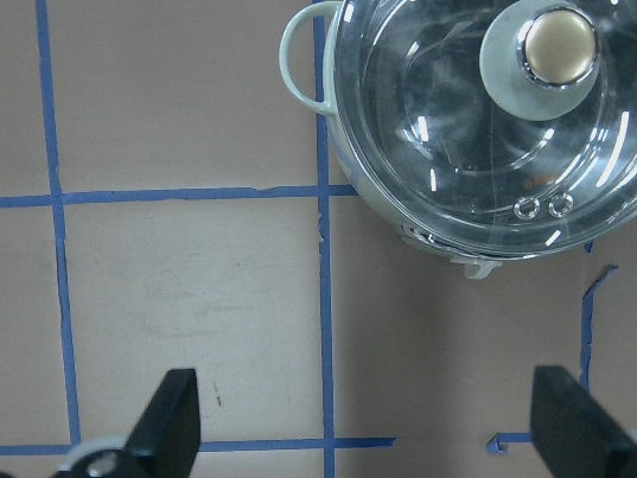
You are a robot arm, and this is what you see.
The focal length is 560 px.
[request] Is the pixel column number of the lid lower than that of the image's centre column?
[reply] no
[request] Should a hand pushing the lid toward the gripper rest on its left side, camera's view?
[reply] no
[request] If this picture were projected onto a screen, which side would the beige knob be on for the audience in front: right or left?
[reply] right
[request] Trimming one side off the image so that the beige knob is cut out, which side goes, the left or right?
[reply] right
